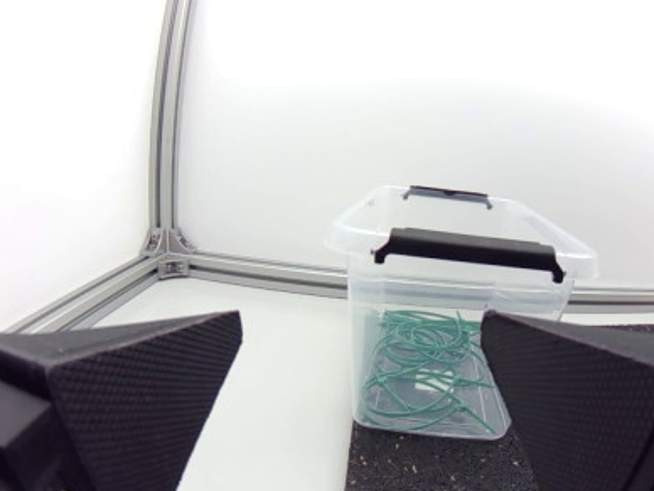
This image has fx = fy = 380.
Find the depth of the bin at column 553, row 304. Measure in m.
Maybe 0.224 metres.
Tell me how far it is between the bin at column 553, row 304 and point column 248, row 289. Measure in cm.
Best guess: 48.8 centimetres.
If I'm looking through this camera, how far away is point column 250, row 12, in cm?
Estimated at 55.9 centimetres.
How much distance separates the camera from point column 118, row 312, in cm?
Maybe 48.4 centimetres.
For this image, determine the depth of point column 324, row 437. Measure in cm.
That's 30.7 centimetres.
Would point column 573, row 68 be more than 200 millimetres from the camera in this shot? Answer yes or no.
yes
